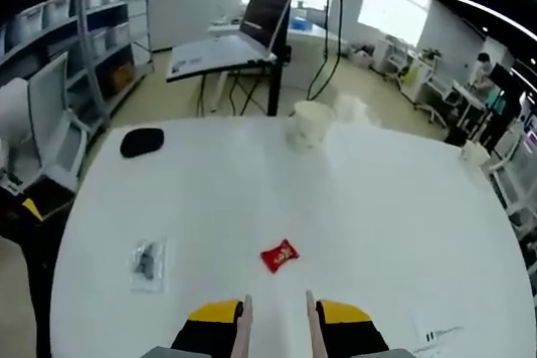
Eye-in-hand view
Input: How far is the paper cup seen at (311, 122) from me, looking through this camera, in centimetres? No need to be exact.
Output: 34 centimetres
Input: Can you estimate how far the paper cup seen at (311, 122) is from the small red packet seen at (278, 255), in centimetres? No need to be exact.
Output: 22 centimetres
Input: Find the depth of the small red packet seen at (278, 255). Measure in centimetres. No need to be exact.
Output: 26 centimetres
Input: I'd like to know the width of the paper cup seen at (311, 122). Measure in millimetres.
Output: 69 millimetres
